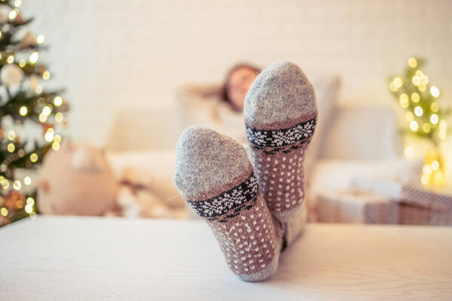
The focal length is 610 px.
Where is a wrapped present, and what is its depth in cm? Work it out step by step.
Pixel: (355, 208)
Opposite edges: (316, 205), (398, 211)
Span in pixels = √((398 − 316)² + (211 − 205)²) = 82 px
Physical span ≈ 29.4 cm
Distance from the camera = focal length × physical span ÷ span in pixels = 610 × 29.4 ÷ 82 = 218.7 cm
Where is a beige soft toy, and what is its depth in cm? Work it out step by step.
Pixel: (77, 182)
Opposite edges: (40, 178), (118, 186)
Span in pixels = √((118 − 40)² + (186 − 178)²) = 78 px
Physical span ≈ 31.5 cm
Distance from the camera = focal length × physical span ÷ span in pixels = 610 × 31.5 ÷ 78 = 246.3 cm
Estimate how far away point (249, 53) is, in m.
3.56
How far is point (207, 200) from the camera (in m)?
1.43
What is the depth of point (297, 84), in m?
1.49
